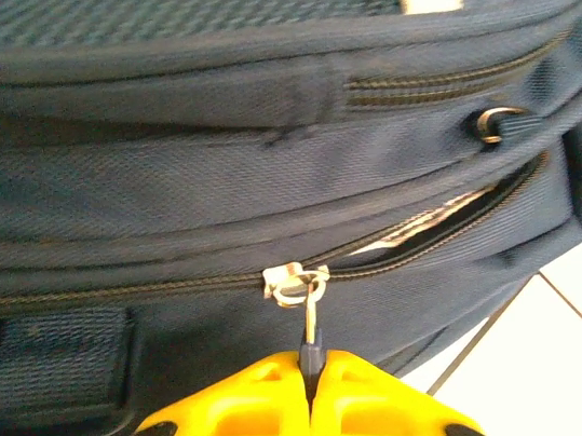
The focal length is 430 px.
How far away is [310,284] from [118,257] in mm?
39

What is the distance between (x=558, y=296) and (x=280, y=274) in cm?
17.0

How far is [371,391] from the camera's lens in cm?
7.3

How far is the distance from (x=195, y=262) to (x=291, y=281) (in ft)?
0.07

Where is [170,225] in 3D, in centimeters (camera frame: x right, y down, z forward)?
(-2.2, 0.1, 7.9)

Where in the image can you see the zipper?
(124, 291)

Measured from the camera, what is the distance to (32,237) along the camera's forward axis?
0.07m

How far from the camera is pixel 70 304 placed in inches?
3.19

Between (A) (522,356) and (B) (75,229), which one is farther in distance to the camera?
(A) (522,356)

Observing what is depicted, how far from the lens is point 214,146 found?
7.4cm

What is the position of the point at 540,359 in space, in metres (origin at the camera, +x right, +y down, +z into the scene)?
(0.109, 0.062, 0.181)

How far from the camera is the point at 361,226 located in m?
0.09

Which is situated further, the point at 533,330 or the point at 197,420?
the point at 533,330

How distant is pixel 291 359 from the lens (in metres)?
0.09

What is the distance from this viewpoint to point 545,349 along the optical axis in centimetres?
18.4

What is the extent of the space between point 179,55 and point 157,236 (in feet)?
0.11

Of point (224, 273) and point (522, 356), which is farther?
point (522, 356)

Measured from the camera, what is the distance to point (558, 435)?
16.8 centimetres
